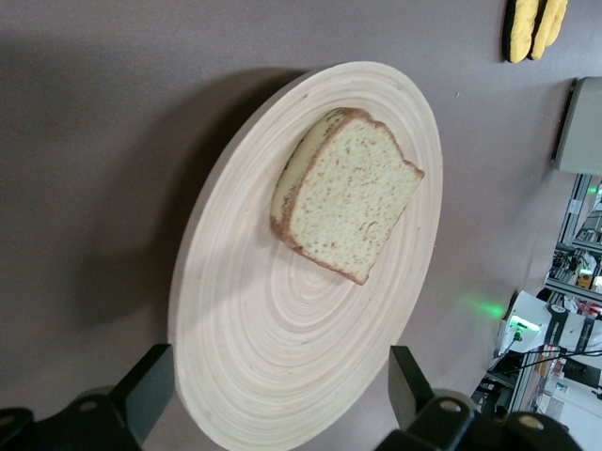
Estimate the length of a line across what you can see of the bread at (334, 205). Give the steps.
Real size ≈ 10.6 cm
Opposite edges: (306, 257), (381, 122)
Apparent size = √((381 − 306)² + (257 − 122)²) = 154 px
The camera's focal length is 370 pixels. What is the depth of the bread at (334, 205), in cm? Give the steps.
Distance = focal length × real size ÷ apparent size = 370 × 10.6 ÷ 154 = 25.5 cm
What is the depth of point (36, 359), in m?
0.17
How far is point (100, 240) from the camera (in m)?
0.18
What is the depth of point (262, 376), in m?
0.27
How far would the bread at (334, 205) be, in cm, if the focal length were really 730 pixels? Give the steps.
Distance = focal length × real size ÷ apparent size = 730 × 10.6 ÷ 154 = 50.2 cm
